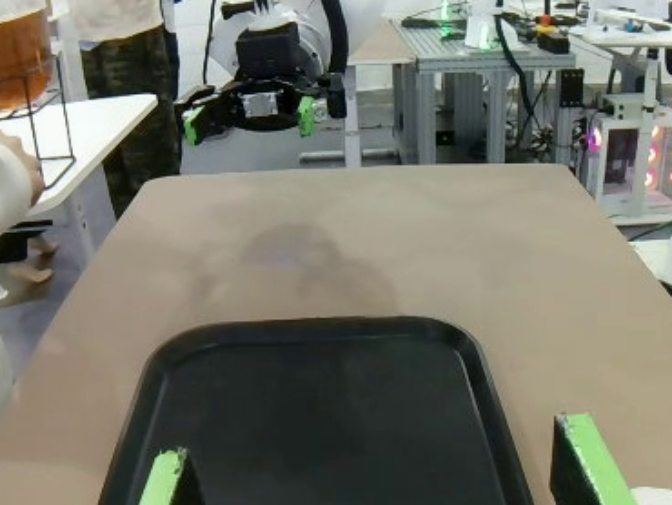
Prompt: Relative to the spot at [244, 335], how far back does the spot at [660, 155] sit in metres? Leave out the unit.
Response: 1.895

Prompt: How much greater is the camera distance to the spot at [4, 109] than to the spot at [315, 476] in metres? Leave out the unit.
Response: 0.409

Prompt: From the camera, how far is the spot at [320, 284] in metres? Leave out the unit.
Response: 0.635

